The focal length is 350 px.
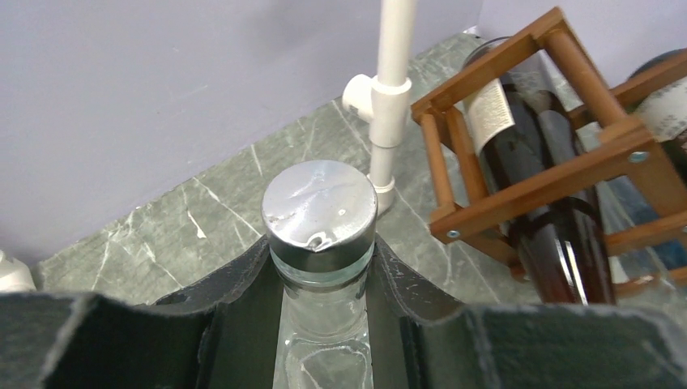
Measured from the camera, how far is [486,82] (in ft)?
0.910

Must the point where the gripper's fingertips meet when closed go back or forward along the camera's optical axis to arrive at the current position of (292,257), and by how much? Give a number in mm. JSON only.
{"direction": "back", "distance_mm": 53}

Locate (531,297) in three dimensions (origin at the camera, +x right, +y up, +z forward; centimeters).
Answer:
(19.4, -10.3, 35.7)

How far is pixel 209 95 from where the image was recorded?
0.425 m

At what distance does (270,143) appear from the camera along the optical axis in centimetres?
50.7

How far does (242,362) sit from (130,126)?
0.392 metres

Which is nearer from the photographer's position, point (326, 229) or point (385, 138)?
point (326, 229)

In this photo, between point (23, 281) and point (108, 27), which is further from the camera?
point (23, 281)

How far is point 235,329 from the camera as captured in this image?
71 mm

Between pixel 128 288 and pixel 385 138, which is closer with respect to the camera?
pixel 385 138

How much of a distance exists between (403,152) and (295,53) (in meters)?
0.199

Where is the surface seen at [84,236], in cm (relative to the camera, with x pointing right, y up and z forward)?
(-31.3, -4.8, 42.0)

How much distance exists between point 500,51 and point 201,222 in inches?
14.32

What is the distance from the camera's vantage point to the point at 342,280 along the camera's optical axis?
0.357 ft

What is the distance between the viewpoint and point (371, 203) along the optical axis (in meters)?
0.099

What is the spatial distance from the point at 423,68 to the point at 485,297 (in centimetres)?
41.2

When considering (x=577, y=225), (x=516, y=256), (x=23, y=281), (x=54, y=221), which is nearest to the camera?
(x=577, y=225)

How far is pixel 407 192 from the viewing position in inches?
17.53

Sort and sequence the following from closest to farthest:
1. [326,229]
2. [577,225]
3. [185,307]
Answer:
[185,307], [326,229], [577,225]

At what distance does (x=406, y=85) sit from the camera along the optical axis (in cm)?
29.1

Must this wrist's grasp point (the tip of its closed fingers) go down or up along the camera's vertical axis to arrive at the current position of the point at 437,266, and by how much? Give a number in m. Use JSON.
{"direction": "down", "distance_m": 0.059}

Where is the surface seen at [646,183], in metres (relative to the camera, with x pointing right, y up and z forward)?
(0.177, 0.008, 0.201)

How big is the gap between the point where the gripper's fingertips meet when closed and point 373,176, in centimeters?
23.6

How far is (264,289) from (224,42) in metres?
0.381

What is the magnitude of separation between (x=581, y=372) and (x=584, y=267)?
0.230 metres

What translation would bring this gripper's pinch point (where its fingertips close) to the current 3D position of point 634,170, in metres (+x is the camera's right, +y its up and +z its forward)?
(0.166, 0.032, 0.040)

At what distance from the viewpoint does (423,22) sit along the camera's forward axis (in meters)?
0.600
